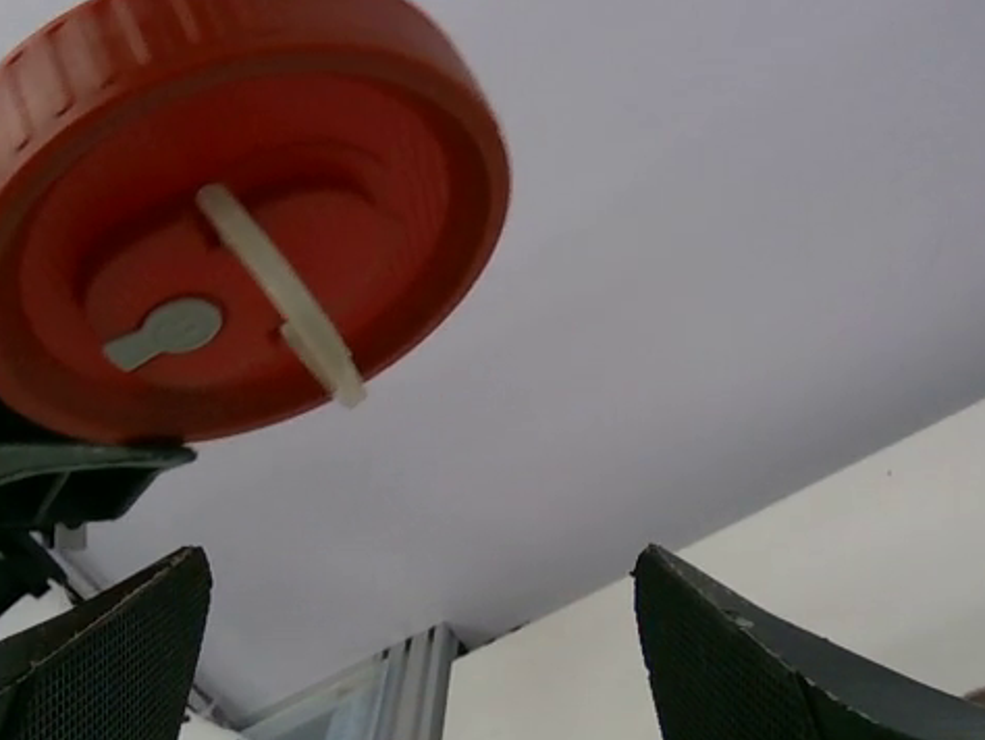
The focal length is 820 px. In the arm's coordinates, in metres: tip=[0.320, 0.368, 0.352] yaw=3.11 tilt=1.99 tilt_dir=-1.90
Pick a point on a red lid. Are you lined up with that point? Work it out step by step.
Red lid: pixel (287, 84)
Going straight down, the gripper lands at: (417, 564)
Offset right in the image ≈ 0.026 m (measured parallel to the ground, though from here the point appears left of the landing spot)
Offset up in the image ≈ 0.017 m
Image right, in the arm's axes = (cos(yaw), sin(yaw)) = (cos(3.11), sin(3.11)) = (-1.000, 0.032)
Image up, in the arm's axes = (-sin(yaw), cos(yaw)) = (-0.032, -1.000)
Move = offset right × image right + offset up × image up = 0.026 × (-1.000, 0.032) + 0.017 × (-0.032, -1.000) = (-0.027, -0.016) m
Goal = tip + move = (0.320, 0.368) + (-0.027, -0.016) = (0.293, 0.352) m
Distance to move = √((-0.027)² + (-0.016)²) = 0.031 m
Lined up (within 0.02 m)? 0.031 ≥ 0.02, so no
